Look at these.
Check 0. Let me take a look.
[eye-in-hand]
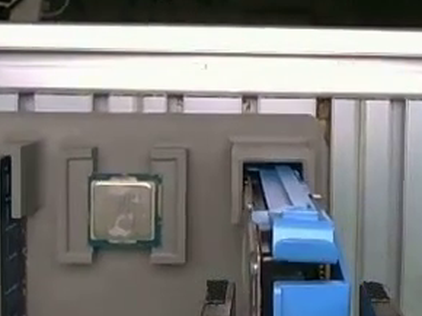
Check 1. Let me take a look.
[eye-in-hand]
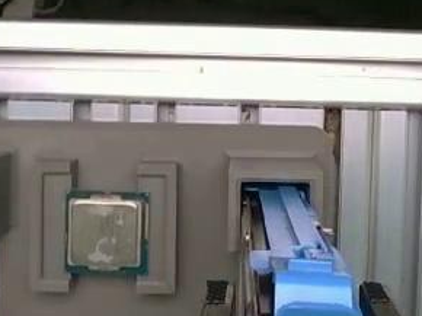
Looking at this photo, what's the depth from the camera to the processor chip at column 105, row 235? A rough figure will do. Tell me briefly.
Estimated at 25cm.
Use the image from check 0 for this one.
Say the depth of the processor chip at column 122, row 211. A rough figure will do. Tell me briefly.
29cm, roughly.
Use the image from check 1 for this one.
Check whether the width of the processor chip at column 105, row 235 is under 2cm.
no
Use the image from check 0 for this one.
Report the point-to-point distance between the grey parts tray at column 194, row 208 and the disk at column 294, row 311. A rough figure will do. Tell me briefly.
~15cm
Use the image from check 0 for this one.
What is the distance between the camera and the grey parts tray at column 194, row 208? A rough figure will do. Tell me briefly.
Depth: 30cm.
